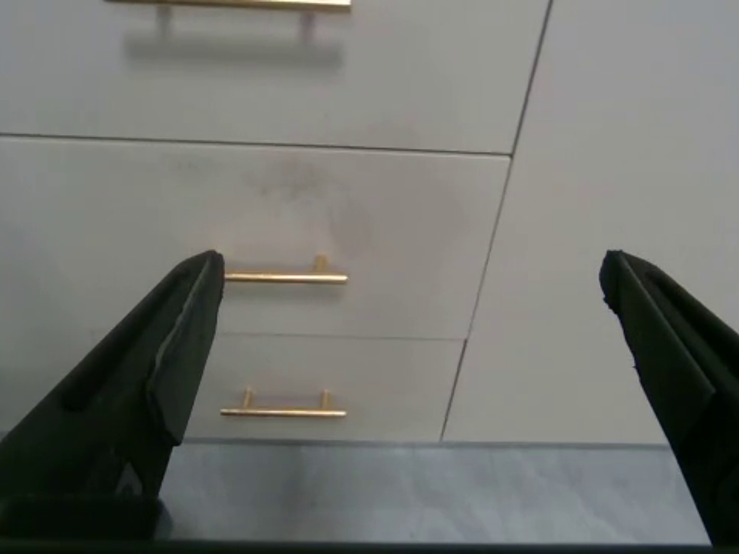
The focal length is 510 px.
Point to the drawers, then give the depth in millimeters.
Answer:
[242,216], 425 millimeters

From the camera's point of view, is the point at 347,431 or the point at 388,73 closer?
the point at 388,73

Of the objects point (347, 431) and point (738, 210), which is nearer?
point (738, 210)

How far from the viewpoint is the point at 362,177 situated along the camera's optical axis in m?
0.401

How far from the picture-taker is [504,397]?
25.75 inches

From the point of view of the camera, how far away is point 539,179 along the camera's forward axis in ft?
1.337

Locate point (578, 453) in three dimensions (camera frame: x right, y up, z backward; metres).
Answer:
(0.309, -0.261, -0.734)

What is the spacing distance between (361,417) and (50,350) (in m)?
0.377

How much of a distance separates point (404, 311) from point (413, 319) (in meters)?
0.016

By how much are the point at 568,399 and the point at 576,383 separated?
3.9cm

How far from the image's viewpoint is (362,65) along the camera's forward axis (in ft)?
1.105

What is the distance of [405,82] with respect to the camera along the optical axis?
0.345m

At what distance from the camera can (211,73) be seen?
1.108ft

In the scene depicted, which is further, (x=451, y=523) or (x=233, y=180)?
(x=451, y=523)

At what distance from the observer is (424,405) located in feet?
2.167

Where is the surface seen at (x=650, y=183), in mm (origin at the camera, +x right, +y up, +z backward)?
(236, 78, -414)

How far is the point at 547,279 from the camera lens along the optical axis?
496mm

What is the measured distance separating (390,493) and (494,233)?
1.390ft
